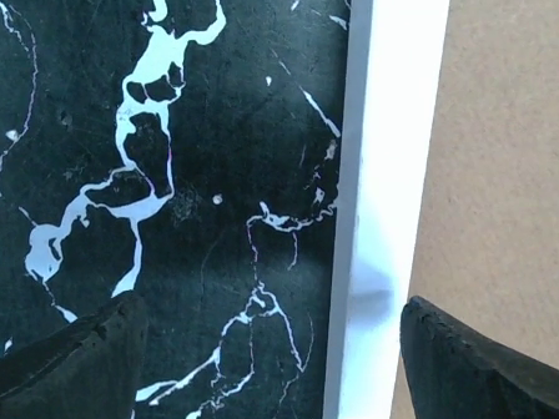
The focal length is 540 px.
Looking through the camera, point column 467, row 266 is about 163 mm away.
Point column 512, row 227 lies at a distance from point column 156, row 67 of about 112 mm.
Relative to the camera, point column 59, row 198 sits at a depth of 164 mm.
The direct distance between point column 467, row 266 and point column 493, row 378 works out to 80 mm.
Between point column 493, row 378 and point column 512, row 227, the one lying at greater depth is point column 512, row 227.
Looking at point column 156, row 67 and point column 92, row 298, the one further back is point column 92, row 298.
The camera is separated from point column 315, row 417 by 207 mm.
